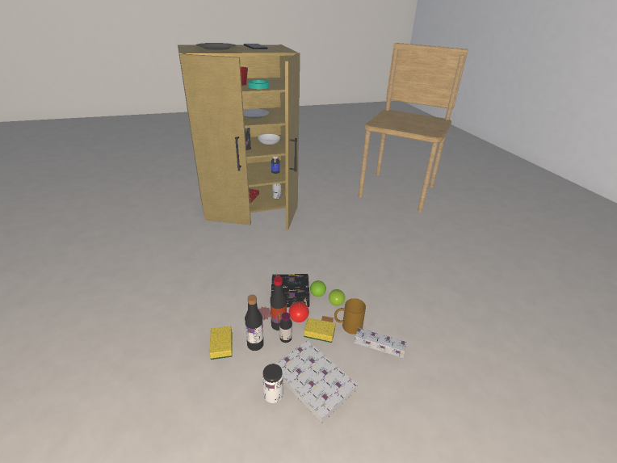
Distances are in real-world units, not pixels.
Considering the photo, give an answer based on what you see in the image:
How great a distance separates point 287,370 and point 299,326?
0.218 m

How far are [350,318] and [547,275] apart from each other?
1.047 m

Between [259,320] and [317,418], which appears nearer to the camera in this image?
[317,418]

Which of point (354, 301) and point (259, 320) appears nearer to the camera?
point (259, 320)

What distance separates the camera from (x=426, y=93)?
2176mm

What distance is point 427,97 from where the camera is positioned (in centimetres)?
218.3

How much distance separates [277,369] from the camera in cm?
109.4

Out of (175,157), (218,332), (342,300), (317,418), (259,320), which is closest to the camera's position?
(317,418)

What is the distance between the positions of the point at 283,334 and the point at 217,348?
0.231 m

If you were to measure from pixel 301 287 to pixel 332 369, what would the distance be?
0.386 metres

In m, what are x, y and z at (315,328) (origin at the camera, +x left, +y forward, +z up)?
(-0.026, 1.343, -0.362)

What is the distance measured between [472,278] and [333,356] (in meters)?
0.803

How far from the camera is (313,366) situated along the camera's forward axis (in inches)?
47.67

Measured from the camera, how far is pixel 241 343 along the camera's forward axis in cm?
131.7

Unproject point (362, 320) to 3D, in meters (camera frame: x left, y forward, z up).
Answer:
(-0.200, 1.340, -0.332)

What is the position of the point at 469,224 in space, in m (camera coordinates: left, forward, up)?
(-0.927, 2.056, 0.040)

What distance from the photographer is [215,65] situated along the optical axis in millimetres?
1541

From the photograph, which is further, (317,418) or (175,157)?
(175,157)

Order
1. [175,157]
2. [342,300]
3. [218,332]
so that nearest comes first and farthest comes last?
[218,332] < [342,300] < [175,157]

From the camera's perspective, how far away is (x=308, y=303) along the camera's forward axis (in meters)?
1.466

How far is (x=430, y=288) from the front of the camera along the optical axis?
1590 millimetres

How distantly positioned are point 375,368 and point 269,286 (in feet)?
1.878

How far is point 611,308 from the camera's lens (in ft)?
4.990
